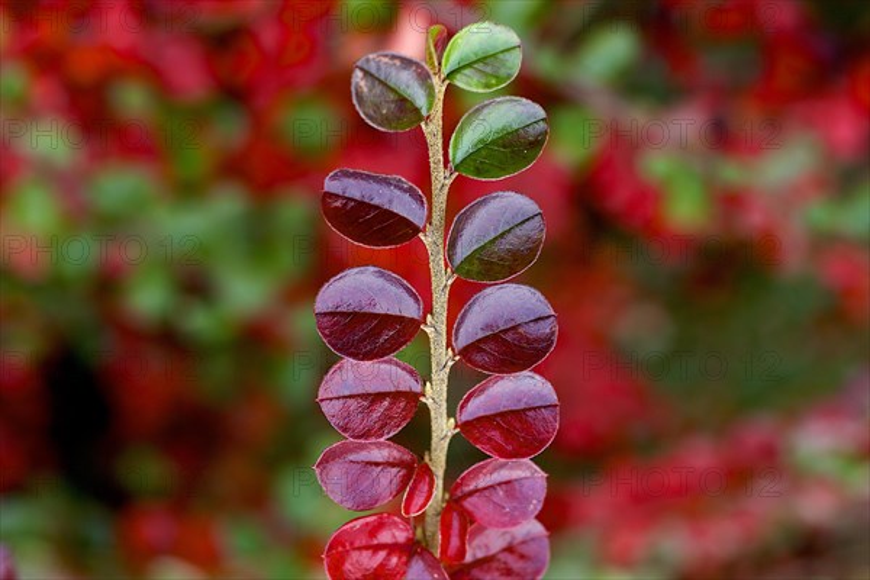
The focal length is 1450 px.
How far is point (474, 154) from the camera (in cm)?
13.5
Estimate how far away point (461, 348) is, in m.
0.14
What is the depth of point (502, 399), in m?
0.15
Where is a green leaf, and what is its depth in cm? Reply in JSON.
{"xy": [499, 138], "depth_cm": 13.6}
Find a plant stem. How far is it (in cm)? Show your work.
Location: (437, 313)
Edges: (437, 79), (437, 553)
Size in the image = 553 - 79 = 474 px
Physical size ≈ 4.4 cm
Distance = focal length × physical size / size in the image = 1450 × 4.4 / 474 = 13.5 cm
